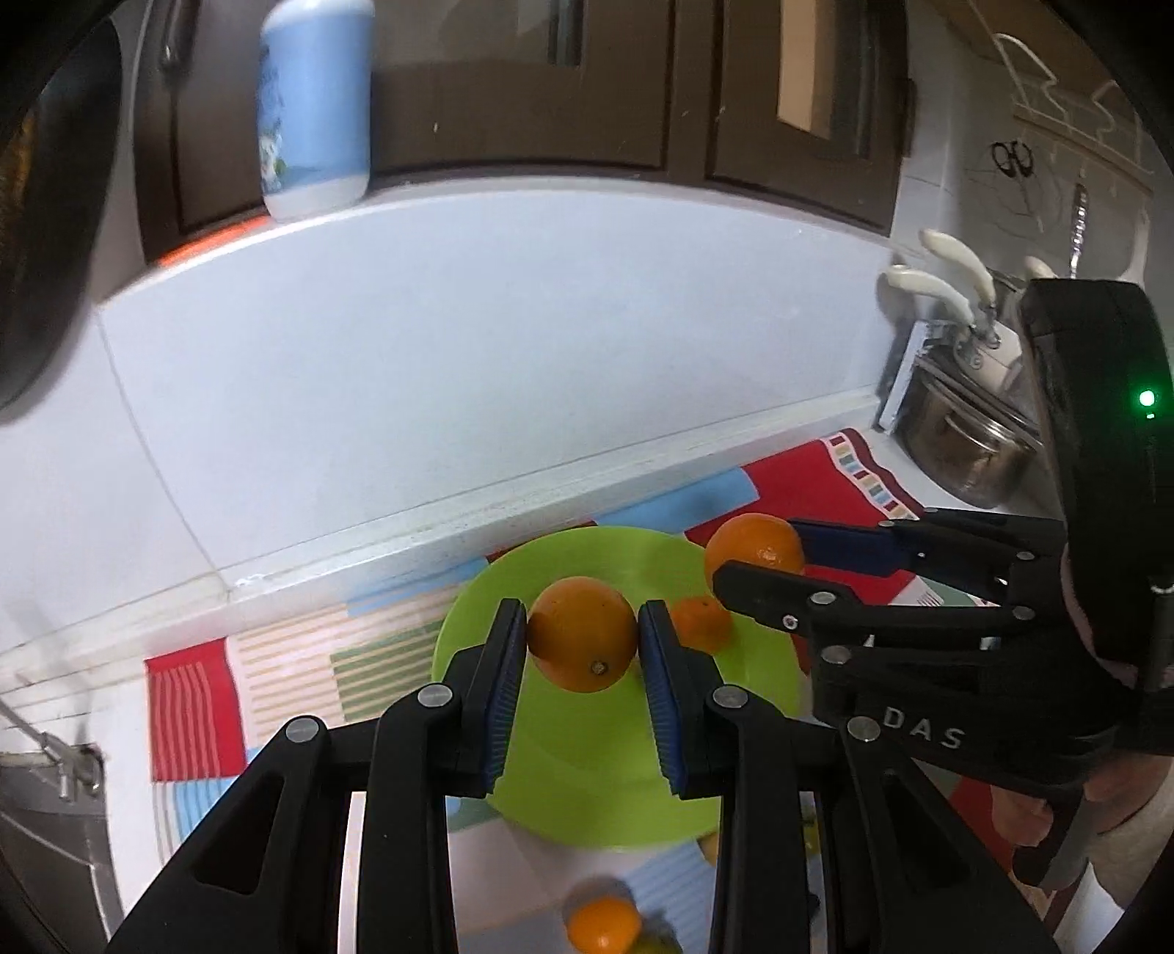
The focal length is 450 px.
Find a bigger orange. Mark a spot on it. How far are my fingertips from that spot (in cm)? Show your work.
Where the fingertips would meet: at (580, 615), depth ≈ 13.1 cm
Bigger orange: at (580, 630), depth ≈ 11.6 cm
Forward = object depth - fingertip depth = 11.6 - 13.1 = -1.5 cm
Right of the fingertips ≈ 0.0 cm
Down from the fingertips ≈ 0.0 cm
Distance = sqrt(forward^2 + right^2 + down^2) = sqrt((-1.5)^2 + 0.0^2 + 0.0^2) = 1.5 cm
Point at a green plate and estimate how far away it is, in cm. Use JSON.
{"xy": [580, 780], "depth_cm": 20.1}
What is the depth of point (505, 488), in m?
0.303
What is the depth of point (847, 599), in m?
0.108
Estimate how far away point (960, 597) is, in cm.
29.8
